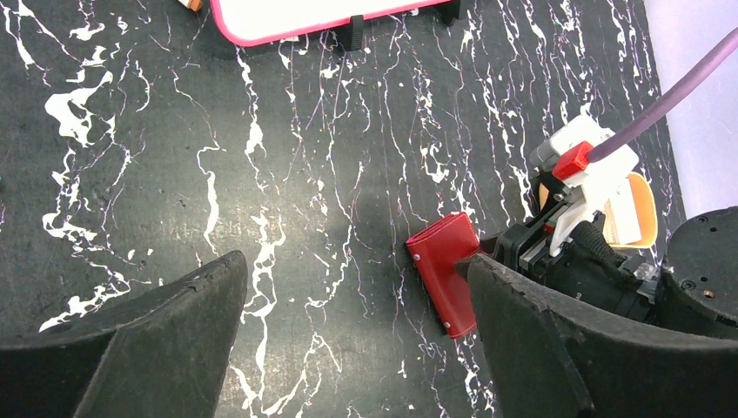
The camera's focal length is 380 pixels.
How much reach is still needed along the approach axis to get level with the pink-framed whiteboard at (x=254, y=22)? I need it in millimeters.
around 219 mm
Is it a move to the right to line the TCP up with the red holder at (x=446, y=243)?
yep
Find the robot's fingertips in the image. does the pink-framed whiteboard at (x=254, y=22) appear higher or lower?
higher
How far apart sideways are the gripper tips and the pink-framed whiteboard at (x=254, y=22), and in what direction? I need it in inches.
3.2 in left
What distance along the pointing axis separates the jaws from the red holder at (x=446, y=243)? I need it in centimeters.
around 12.6 cm
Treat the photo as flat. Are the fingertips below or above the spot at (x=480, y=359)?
above
